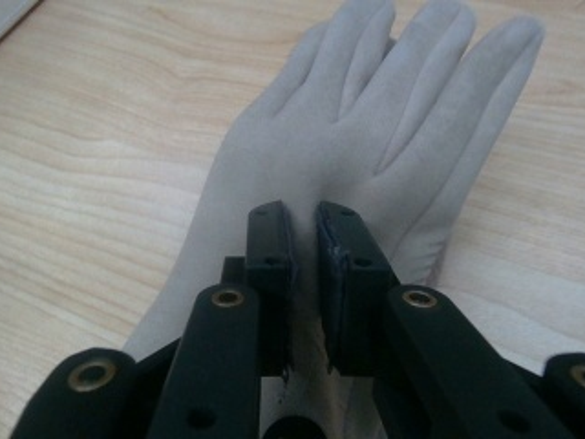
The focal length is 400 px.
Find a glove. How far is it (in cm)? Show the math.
Position in the image: (368, 132)
Endpoints: (219, 150), (443, 244)
Span in pixels = √((443 − 219)² + (244 − 150)²) = 243 px
True span ≈ 7.0 cm
Distance = focal length × true span ÷ span in pixels = 400 × 7.0 ÷ 243 = 11.5 cm
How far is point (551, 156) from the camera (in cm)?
16.0
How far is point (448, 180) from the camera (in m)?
0.104
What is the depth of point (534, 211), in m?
0.149
